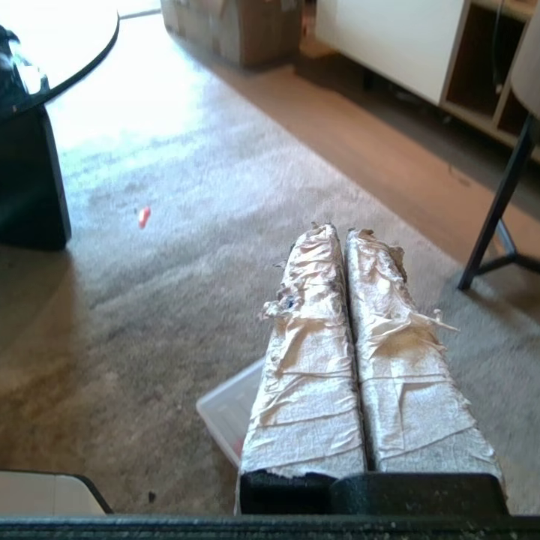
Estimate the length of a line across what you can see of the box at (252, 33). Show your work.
True size ~ 51.5 cm
Edges: (172, 33), (301, 33)
Size in pixels = 301 - 172 = 129 px
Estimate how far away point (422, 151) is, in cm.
141.8
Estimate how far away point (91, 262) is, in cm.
104.4
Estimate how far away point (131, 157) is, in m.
1.316
